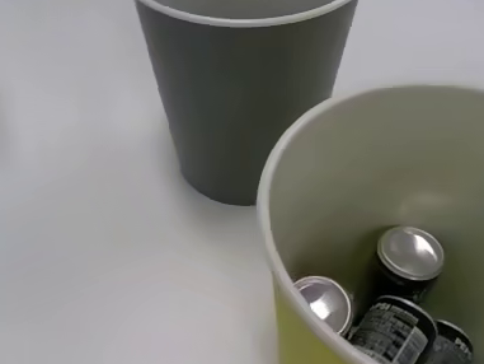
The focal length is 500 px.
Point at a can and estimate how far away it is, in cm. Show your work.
Location: (410, 262)
Edge pixels: (371, 265), (428, 287)
Apparent size = √((428 - 371)² + (287 - 265)²) = 61 px
Real size ≈ 4.5 cm
Distance = focal length × real size / apparent size = 500 × 4.5 / 61 = 36.9 cm
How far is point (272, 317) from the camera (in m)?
0.47
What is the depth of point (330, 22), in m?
0.37
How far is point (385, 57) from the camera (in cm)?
68.6
